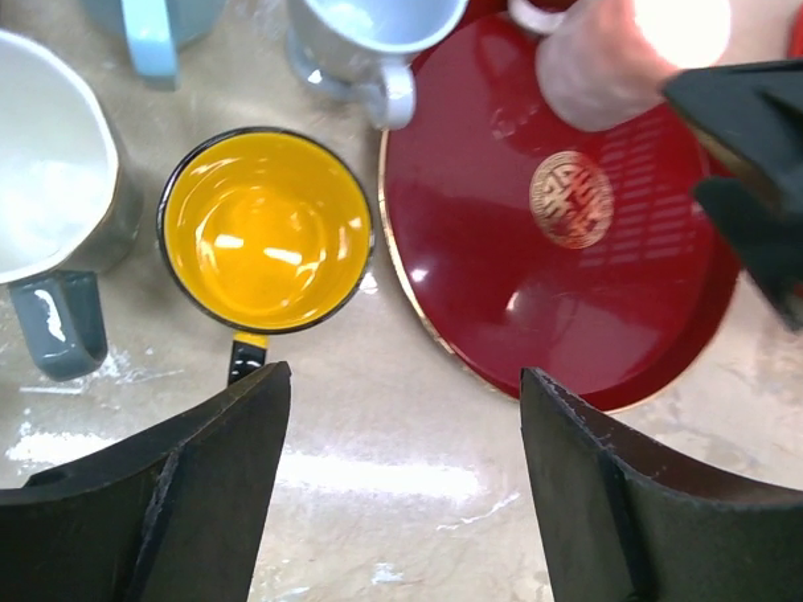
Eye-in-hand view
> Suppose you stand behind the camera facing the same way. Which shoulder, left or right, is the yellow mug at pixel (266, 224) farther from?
right
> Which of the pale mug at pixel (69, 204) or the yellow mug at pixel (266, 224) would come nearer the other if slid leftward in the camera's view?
the yellow mug
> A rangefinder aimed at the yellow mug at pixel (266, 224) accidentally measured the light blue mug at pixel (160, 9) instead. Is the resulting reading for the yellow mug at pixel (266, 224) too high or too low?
too low
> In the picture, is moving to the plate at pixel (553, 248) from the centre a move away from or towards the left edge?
away from
